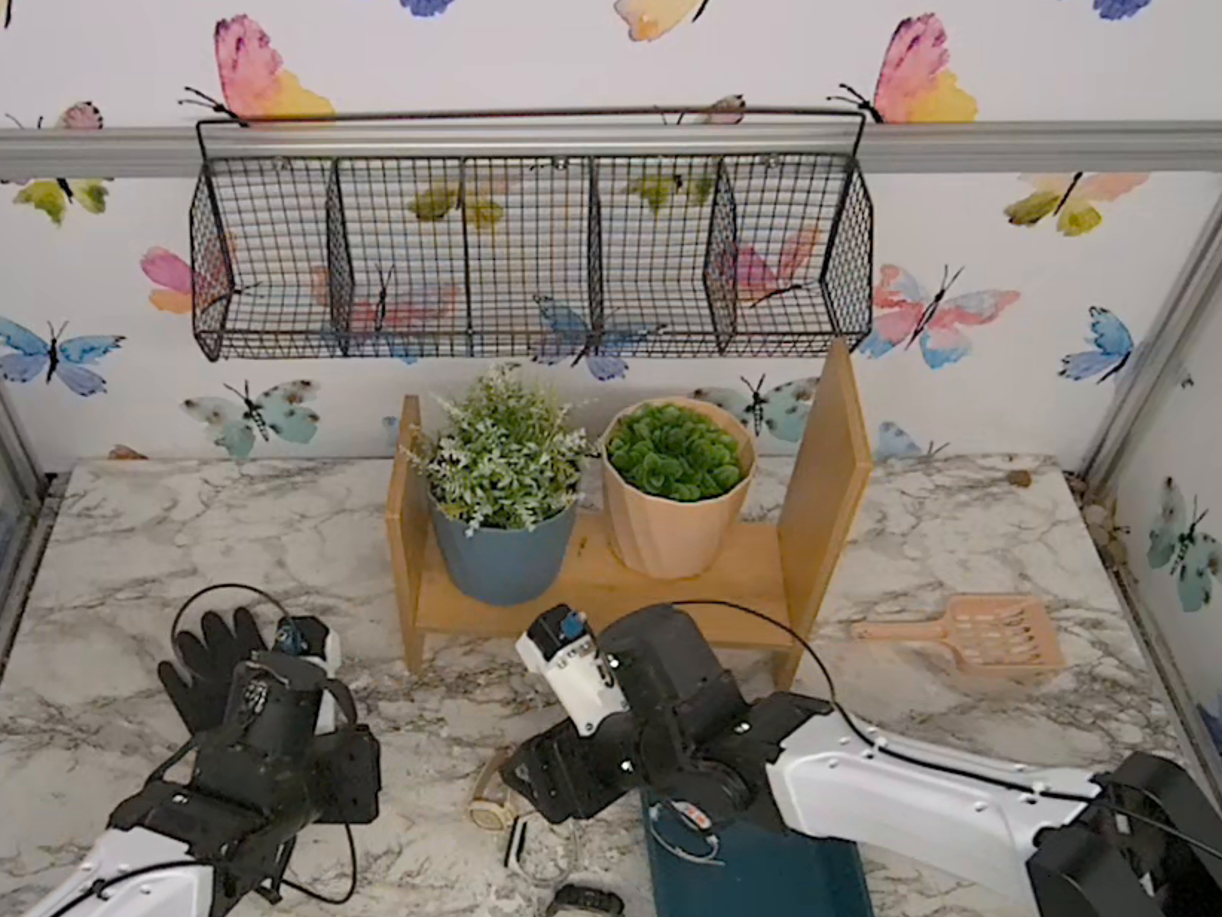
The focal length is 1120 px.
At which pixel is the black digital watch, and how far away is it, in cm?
(589, 895), 87.4 cm
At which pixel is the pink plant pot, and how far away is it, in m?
(677, 471), 0.977 m
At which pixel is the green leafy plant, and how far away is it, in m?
(500, 459), 0.906 m
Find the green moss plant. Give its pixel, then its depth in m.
(671, 451), 0.981 m
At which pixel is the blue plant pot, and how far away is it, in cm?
(510, 566), 104.4 cm
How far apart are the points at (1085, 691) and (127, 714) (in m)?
0.900
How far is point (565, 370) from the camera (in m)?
1.190
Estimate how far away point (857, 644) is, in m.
1.086
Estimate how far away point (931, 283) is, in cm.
109.7
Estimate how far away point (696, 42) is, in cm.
91.4
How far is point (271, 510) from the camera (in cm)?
120.1
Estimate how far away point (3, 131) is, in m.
0.950
